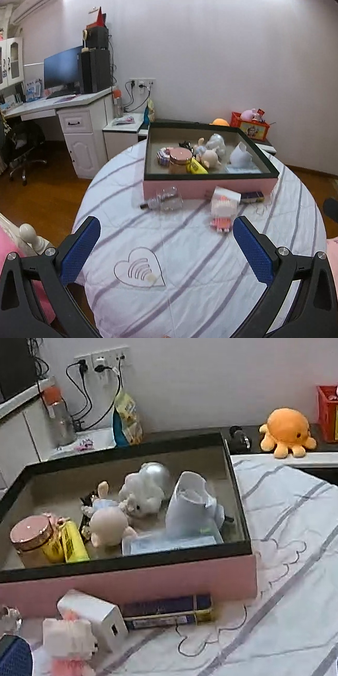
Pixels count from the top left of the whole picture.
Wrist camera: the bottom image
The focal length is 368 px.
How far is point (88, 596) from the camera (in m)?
0.289
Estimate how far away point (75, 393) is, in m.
1.473
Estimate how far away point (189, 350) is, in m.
1.312
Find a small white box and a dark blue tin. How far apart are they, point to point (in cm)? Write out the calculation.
Small white box: at (97, 614), depth ≈ 27.0 cm
Dark blue tin: at (169, 609), depth ≈ 29.5 cm
Offset across the image ≈ 5.3 cm
Depth offset = 29.5 − 27.0 = 2.5 cm
Total distance = √(offset across the image² + depth offset²) = √(5.3² + 2.5²) = 5.9 cm
